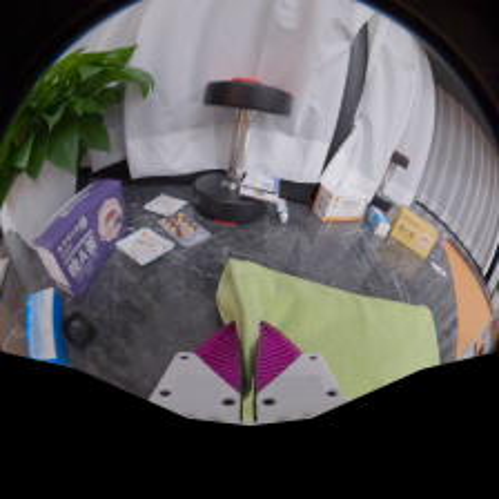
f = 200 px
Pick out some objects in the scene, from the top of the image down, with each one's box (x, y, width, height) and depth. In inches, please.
1. black dumbbell: [194, 78, 100, 145], 13.5 in
2. black dumbbell: [370, 151, 40, 63], 24.8 in
3. blue and white box: [238, 172, 43, 31], 13.4 in
4. white and orange box: [312, 185, 58, 38], 16.9 in
5. white packet: [145, 194, 42, 22], 14.9 in
6. small white bottle: [276, 198, 14, 25], 17.4 in
7. blue and white box: [368, 205, 22, 31], 18.7 in
8. blister pill pack: [158, 214, 54, 33], 13.0 in
9. white packet: [116, 227, 58, 38], 10.8 in

